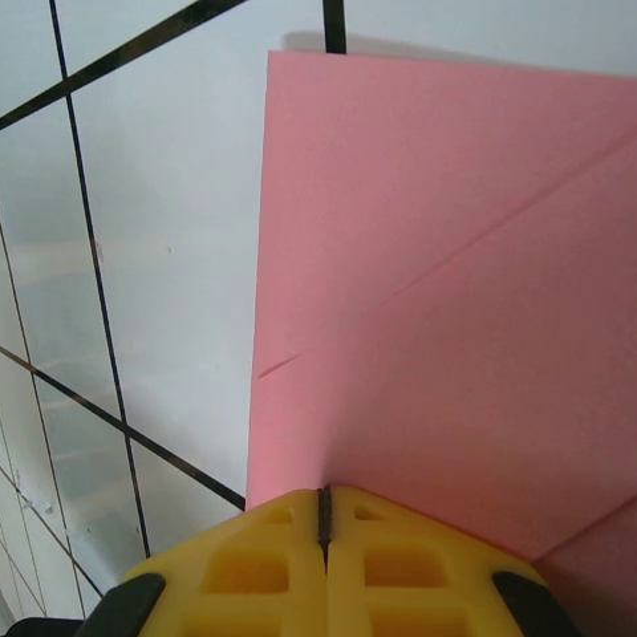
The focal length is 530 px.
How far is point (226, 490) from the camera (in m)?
0.12
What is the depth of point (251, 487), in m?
0.11
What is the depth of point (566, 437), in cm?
6.1
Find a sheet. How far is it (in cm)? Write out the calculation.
Position in the image: (489, 305)
Edges: (494, 542), (518, 70)
Apparent span = sqrt((518 - 494)^2 + (542 - 70)^2) = 473 px
Actual span: about 5.9 cm
Depth = focal length * actual span / apparent span = 530 * 5.9 / 473 = 6.6 cm
